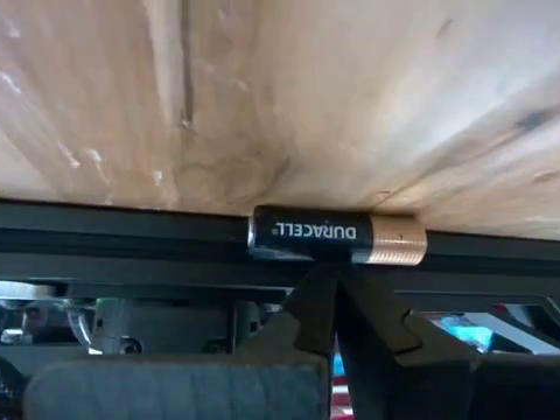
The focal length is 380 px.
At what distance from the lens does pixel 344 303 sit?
3.40 inches

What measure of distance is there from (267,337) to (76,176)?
55 millimetres

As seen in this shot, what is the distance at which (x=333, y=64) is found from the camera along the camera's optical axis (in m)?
0.04

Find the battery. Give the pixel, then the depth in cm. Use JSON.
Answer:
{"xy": [336, 237], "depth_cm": 9.9}

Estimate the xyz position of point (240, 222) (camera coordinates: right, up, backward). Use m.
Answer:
(-0.011, -0.004, -0.111)

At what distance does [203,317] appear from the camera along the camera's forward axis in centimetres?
10.2

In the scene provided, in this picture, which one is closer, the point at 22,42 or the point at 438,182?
the point at 22,42

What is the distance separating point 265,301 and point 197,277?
0.02m

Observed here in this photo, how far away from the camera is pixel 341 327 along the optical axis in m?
0.09

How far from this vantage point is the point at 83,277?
101 mm

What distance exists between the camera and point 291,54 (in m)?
0.04

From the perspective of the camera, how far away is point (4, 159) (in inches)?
2.97

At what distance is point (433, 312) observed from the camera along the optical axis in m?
0.12

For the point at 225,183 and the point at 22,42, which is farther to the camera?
the point at 225,183

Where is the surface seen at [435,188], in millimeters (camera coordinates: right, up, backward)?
(35, 5, -83)

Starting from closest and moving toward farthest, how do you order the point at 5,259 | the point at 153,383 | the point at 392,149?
the point at 153,383, the point at 392,149, the point at 5,259

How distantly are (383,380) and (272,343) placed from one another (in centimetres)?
2.0

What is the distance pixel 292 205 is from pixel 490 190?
4.8cm
